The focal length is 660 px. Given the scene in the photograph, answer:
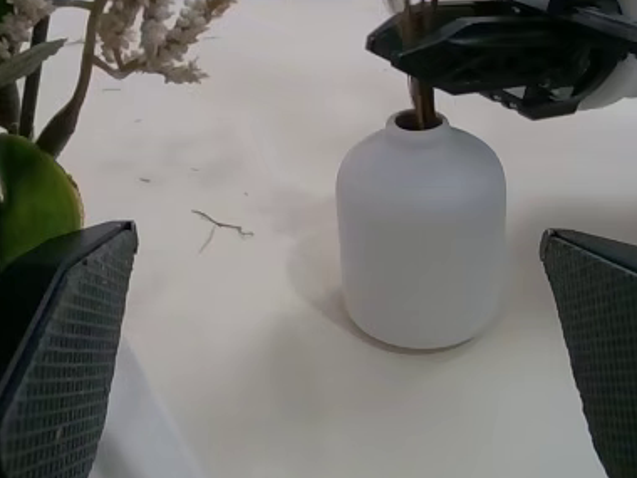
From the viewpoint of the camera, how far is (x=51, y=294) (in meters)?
0.071

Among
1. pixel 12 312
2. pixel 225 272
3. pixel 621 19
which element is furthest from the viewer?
pixel 225 272

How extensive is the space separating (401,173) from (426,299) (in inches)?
2.26

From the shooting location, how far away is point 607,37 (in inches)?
9.94

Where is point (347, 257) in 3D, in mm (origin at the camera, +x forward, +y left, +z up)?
(313, -14, -8)

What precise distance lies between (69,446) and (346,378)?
246 mm

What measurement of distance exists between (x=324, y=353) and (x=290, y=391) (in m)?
0.028

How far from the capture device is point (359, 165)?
295mm

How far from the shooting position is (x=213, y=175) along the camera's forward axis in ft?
1.574

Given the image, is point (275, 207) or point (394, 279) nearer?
point (394, 279)

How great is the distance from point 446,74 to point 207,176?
0.262 metres

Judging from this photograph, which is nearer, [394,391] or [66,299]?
[66,299]

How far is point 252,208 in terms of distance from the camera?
17.14 inches

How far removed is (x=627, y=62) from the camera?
0.271 m

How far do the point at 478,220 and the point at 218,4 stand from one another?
203 millimetres

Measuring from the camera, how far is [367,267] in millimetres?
301

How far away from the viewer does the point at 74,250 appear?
0.268 ft

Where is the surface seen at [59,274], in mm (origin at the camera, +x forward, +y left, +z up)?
(74, 29, -4)

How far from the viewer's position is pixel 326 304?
354 millimetres

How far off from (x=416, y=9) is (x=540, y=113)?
0.243 ft

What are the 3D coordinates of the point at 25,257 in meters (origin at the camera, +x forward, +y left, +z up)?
(0.081, 0.036, -0.002)

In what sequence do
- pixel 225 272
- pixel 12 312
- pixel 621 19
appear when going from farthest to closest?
pixel 225 272 → pixel 621 19 → pixel 12 312

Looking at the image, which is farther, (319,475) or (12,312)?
(319,475)
